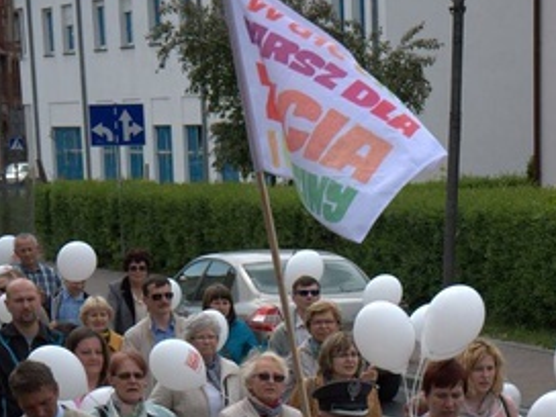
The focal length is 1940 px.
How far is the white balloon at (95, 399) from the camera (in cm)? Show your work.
Edges: (81, 409), (112, 387)
Actual size ≈ 18.9 cm
Apparent size = √((112 − 81)² + (409 − 387)²) = 38 px
Distance from the camera = focal length × actual size ÷ apparent size = 1940 × 18.9 ÷ 38 = 964.9 cm
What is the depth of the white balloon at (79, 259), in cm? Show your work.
Edges: (76, 240), (76, 282)
Actual size ≈ 31.9 cm
Apparent size = 282 − 240 = 42 px
Distance from the camera = focal length × actual size ÷ apparent size = 1940 × 31.9 ÷ 42 = 1473.5 cm
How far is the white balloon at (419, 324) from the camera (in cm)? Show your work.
Edges: (427, 303), (418, 341)
Actual size ≈ 20.5 cm
Apparent size = √((427 − 418)² + (341 − 303)²) = 39 px
Distance from the camera = focal length × actual size ÷ apparent size = 1940 × 20.5 ÷ 39 = 1019.7 cm
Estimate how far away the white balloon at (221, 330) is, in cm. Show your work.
Edges: (201, 312), (222, 348)
Actual size ≈ 26.5 cm
Apparent size = √((222 − 201)² + (348 − 312)²) = 42 px
Distance from the camera = focal length × actual size ÷ apparent size = 1940 × 26.5 ÷ 42 = 1224.0 cm
